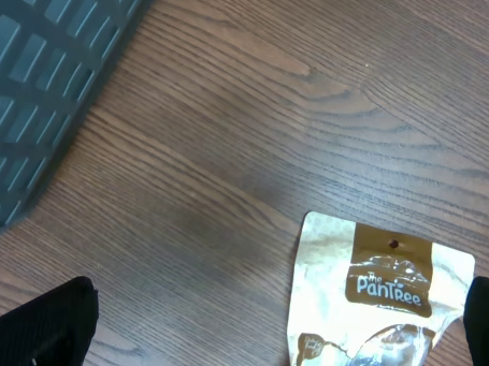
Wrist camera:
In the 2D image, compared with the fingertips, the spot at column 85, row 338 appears lower.
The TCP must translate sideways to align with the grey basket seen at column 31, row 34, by 121 mm left.
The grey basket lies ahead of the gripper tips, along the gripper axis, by 115 mm.
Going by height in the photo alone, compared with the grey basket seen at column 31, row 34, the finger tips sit lower.
